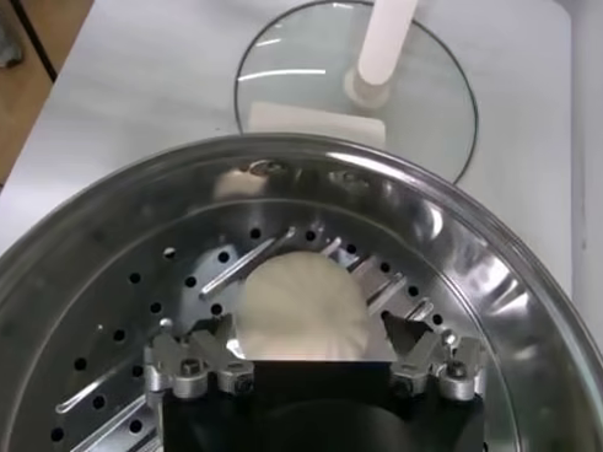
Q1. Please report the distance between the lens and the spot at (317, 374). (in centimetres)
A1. 15.5cm

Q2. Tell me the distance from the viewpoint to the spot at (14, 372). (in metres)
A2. 0.196m

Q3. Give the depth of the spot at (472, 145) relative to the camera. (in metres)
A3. 0.475m

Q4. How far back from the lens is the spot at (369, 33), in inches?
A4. 16.0in

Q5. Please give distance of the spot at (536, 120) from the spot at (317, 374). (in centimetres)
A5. 48.4cm

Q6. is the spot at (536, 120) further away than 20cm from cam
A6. yes

